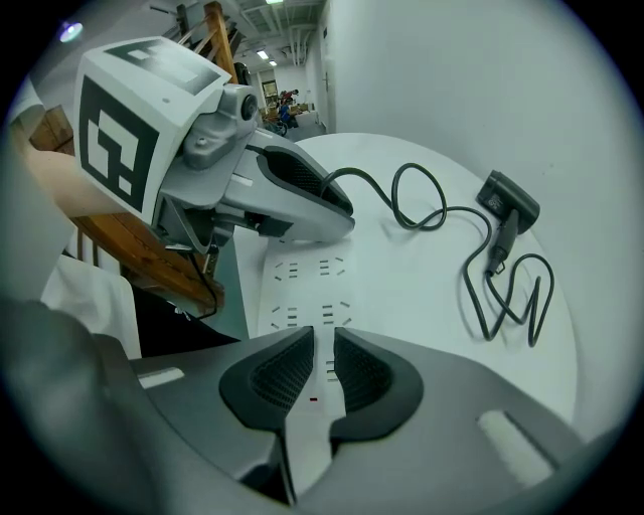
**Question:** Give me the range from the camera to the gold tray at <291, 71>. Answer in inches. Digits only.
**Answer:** Not in frame.

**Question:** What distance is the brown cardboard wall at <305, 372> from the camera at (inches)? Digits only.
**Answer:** No brown cardboard wall in view.

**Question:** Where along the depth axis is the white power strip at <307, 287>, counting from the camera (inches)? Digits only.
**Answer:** 5.2

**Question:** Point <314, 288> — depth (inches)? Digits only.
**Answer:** 5.1

